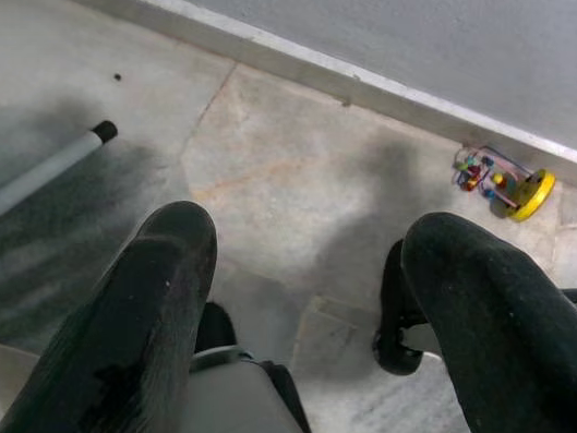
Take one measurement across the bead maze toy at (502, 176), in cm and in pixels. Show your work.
Real span ≈ 7.5 cm
Endpoints: (491, 205), (509, 159)
Span in pixels = √((509 − 491)² + (205 − 159)²) = 49 px
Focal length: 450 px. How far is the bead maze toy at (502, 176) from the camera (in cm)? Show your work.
Depth = focal length × real span / span in pixels = 450 × 7.5 / 49 = 68.9 cm
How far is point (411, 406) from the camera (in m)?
0.636
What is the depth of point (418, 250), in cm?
9.7
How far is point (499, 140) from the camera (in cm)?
61.6
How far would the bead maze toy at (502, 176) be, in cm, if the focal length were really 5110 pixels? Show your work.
Depth = focal length × real span / span in pixels = 5110 × 7.5 / 49 = 782.1 cm
